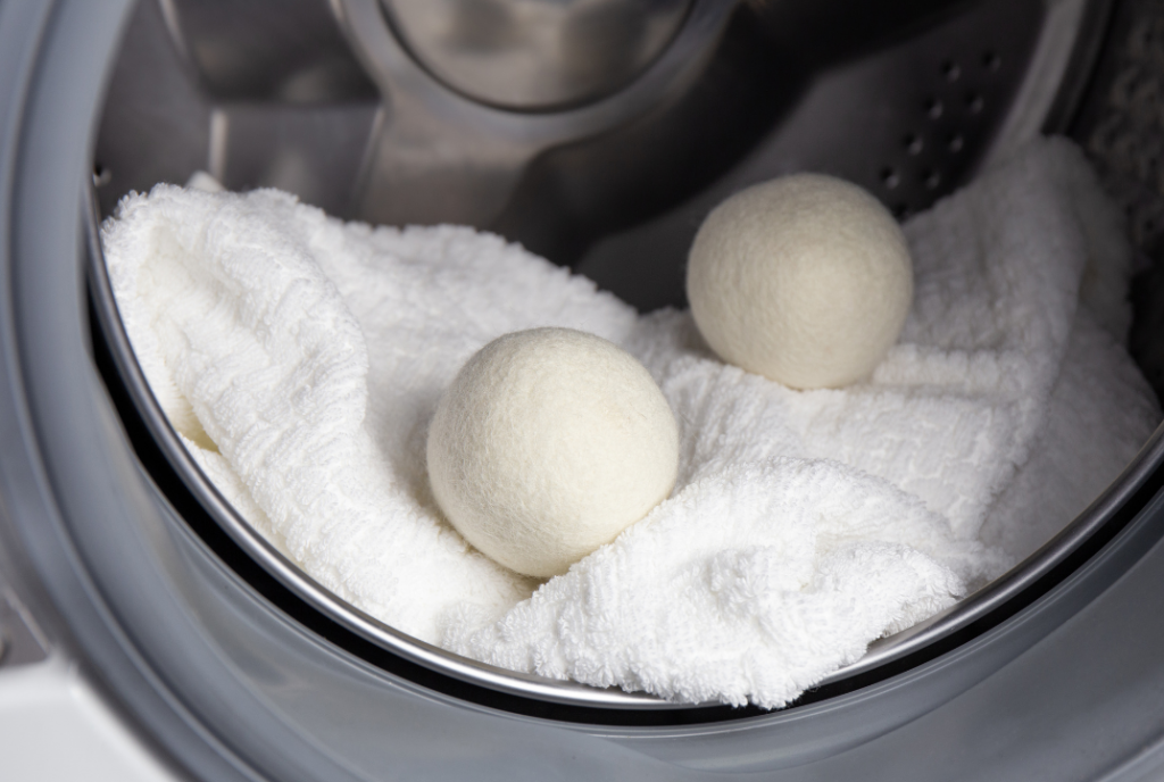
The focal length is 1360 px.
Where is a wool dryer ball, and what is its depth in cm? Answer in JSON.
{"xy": [550, 447], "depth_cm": 36.7}
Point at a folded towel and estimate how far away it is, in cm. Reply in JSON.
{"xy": [755, 449], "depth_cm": 42.2}
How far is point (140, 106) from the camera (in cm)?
48.1
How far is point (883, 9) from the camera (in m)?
0.547
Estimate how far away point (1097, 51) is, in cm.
53.1
